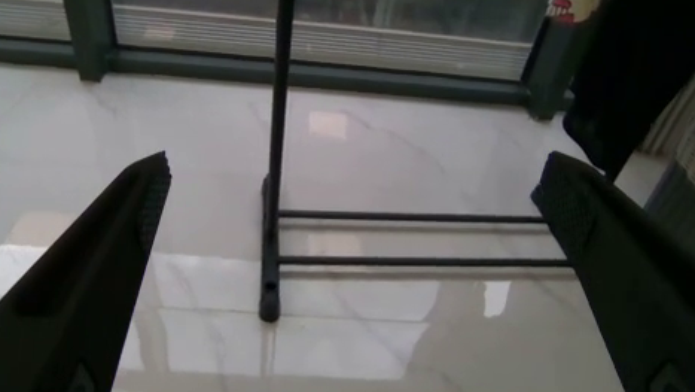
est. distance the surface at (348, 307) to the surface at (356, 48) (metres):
0.9
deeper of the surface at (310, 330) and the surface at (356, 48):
surface at (356, 48)
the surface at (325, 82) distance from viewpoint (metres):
1.6
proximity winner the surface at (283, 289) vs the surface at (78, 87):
surface at (283, 289)
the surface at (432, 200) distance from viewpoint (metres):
1.3
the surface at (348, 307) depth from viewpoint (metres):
1.0
